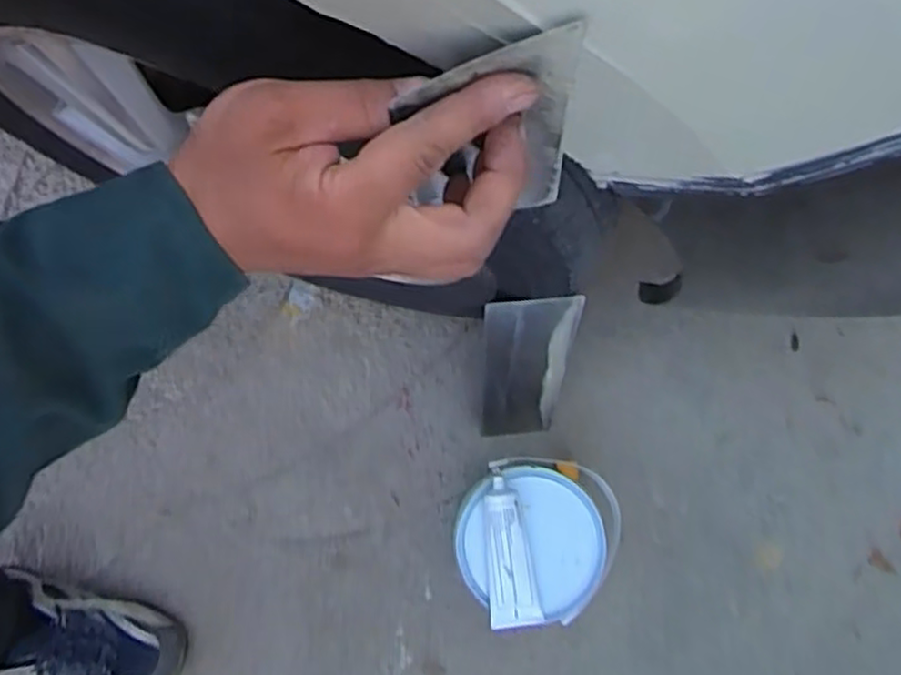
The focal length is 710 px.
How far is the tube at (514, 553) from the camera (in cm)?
71.9
